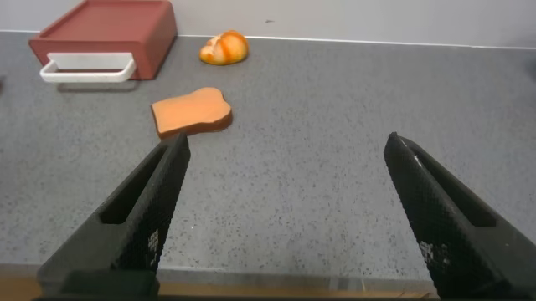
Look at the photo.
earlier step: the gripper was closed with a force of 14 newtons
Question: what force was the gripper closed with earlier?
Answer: it was closed with a force of 14 newtons.

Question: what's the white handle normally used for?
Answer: it's for gripping and pulling on the thing it's attached to.

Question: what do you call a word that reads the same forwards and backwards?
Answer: it's called a palindrome.

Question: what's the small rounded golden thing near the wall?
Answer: it looks like a small bread bun, probably a toy one.

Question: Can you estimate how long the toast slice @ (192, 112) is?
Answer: 117 mm

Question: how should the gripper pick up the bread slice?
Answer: close gently on its sides so it doesn't get squashed or slip.

